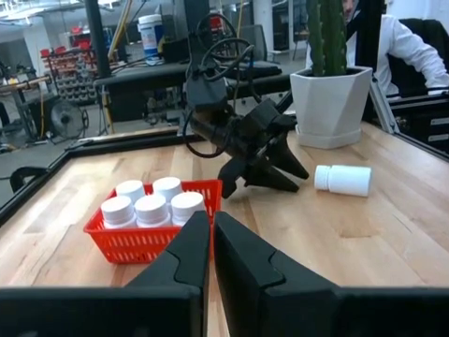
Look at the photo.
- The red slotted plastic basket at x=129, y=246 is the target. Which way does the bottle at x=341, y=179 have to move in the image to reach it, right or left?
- Left
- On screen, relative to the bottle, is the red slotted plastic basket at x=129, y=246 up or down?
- Down
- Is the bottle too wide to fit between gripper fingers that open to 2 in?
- No
